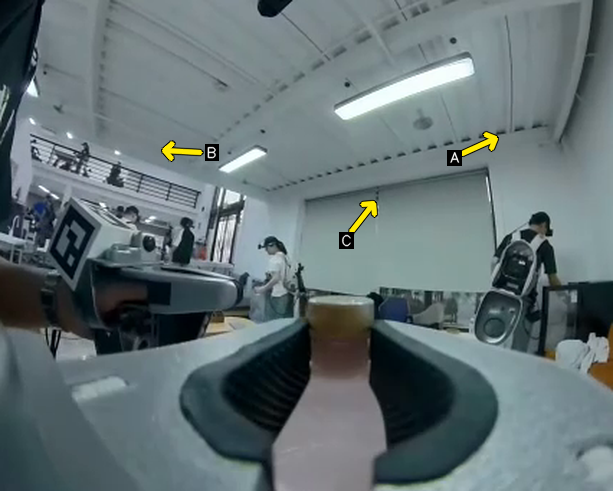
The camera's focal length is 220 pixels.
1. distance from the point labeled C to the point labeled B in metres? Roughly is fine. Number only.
4.3
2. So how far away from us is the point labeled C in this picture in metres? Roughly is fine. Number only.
3.8
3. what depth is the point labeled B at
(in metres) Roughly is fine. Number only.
3.8
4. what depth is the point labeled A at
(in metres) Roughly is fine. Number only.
2.1
